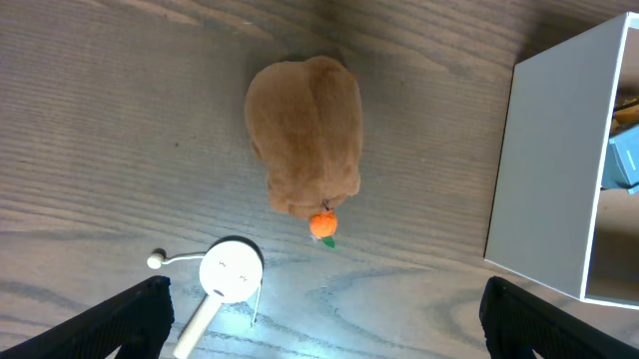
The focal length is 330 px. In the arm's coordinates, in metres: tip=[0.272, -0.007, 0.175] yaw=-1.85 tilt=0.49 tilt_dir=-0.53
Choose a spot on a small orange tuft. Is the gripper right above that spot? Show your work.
Small orange tuft: pixel (322, 219)
Where the gripper would land: (292, 221)
Offset right in the image ≈ 0.020 m
Offset up in the image ≈ 0.007 m
Image right, in the arm's axes = (cos(yaw), sin(yaw)) = (cos(-1.85), sin(-1.85)) = (-0.276, -0.961)
Image up, in the arm's axes = (-sin(yaw), cos(yaw)) = (0.961, -0.276)
Move = offset right × image right + offset up × image up = 0.020 × (-0.276, -0.961) + 0.007 × (0.961, -0.276) = (0.001, -0.021) m
New position = tip + move = (0.272, -0.007) + (0.001, -0.021) = (0.273, -0.028) m
Length of the move = √(0.001² + (-0.021)²) = 0.021 m
Lined up (within 0.02 m)? 0.021 ≥ 0.02, so no
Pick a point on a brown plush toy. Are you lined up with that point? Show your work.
Brown plush toy: pixel (303, 106)
Where the gripper would land: (292, 221)
Offset right in the image ≈ 0.001 m
Offset up in the image ≈ 0.079 m
Image right, in the arm's axes = (cos(yaw), sin(yaw)) = (cos(-1.85), sin(-1.85)) = (-0.276, -0.961)
Image up, in the arm's axes = (-sin(yaw), cos(yaw)) = (0.961, -0.276)
Move = offset right × image right + offset up × image up = 0.001 × (-0.276, -0.961) + 0.079 × (0.961, -0.276) = (0.076, -0.023) m
New position = tip + move = (0.272, -0.007) + (0.076, -0.023) = (0.348, -0.030) m
Length of the move = √(0.076² + (-0.023)²) = 0.079 m
Lined up (within 0.02 m)? 0.079 ≥ 0.02, so no
